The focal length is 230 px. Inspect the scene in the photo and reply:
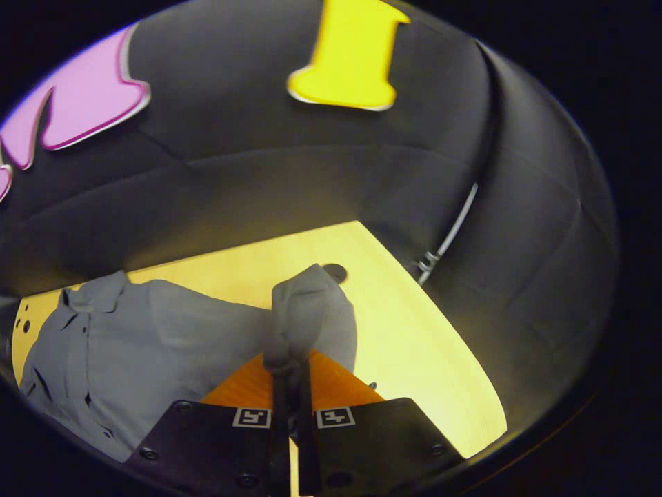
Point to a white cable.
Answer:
(454,231)

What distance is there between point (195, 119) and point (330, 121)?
0.182 metres

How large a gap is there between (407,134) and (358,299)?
0.345 m

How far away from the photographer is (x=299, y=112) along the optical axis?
9.39 inches

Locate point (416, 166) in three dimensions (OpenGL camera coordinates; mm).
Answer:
(189, 195, -417)

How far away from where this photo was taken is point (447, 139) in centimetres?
37.1

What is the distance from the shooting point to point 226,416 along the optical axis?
5.1 cm

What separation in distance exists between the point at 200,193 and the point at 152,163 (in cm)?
9.4

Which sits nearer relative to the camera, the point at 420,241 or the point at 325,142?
the point at 325,142

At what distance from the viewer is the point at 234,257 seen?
0.404m

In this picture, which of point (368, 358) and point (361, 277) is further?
point (361, 277)

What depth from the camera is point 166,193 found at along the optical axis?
239 millimetres

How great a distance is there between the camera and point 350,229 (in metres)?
0.515

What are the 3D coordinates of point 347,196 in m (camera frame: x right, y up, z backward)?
(0.037, 0.119, -0.436)

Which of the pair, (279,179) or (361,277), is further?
(361,277)

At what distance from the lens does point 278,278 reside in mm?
377

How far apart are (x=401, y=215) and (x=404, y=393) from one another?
1.431 ft

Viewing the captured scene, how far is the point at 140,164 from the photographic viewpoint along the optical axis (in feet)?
0.590
